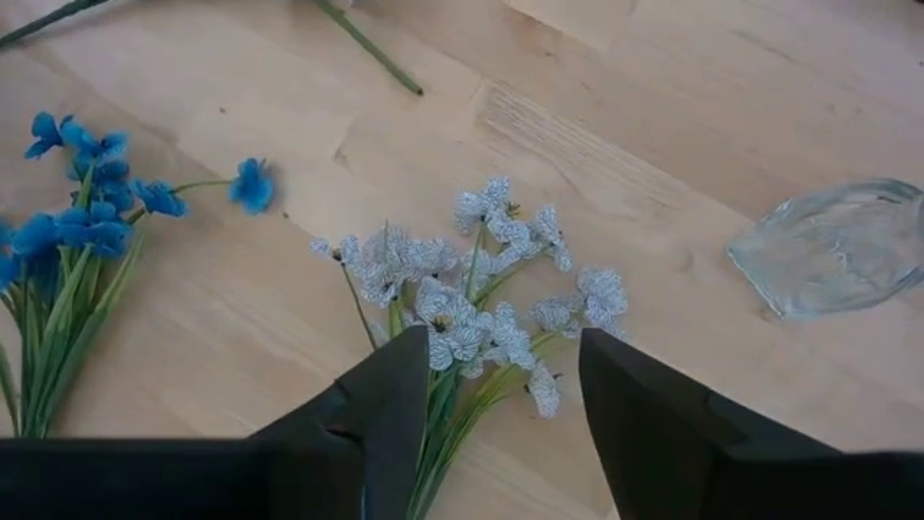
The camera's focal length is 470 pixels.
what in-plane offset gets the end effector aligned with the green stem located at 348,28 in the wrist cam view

The move is 0.085 m left and 0.092 m up.

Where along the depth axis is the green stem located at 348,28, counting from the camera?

Estimated at 0.300 m.

